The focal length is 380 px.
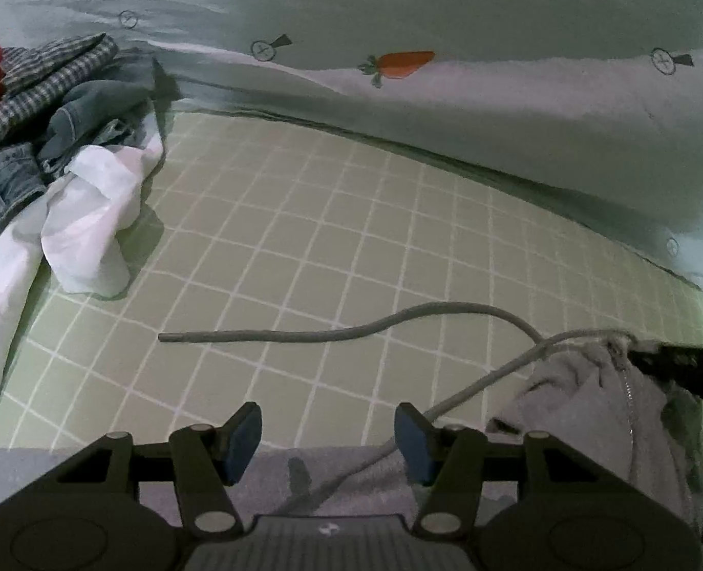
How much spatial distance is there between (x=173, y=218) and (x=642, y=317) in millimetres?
467

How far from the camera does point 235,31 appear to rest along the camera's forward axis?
31.9 cm

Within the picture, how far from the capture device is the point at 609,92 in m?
0.262

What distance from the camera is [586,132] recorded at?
0.994 feet

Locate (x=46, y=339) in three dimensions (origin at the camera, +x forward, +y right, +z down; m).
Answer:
(0.218, -0.229, 0.035)

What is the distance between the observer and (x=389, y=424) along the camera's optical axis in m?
0.223

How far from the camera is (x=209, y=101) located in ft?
1.353

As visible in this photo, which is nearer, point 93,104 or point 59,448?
point 59,448

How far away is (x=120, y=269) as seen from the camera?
0.828 ft

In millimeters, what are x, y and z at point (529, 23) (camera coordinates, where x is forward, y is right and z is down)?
(246, 155, -229)

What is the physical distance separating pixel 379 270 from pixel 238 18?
29.1 centimetres

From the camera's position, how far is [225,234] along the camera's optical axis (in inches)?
11.78

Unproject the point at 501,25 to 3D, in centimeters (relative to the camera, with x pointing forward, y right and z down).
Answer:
(25.8, 13.2, -22.8)

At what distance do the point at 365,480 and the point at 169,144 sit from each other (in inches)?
15.07

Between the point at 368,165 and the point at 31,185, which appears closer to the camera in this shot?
the point at 31,185

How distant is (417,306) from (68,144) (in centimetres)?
32.5

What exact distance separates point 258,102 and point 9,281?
32.1 cm

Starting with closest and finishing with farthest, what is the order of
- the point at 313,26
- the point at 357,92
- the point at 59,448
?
the point at 59,448 → the point at 313,26 → the point at 357,92

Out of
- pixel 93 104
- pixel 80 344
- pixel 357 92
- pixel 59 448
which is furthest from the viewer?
pixel 357 92

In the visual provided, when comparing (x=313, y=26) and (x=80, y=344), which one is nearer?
(x=80, y=344)

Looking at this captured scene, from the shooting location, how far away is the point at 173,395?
21.4 cm

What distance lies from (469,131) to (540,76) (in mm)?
98

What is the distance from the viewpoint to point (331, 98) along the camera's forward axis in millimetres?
368
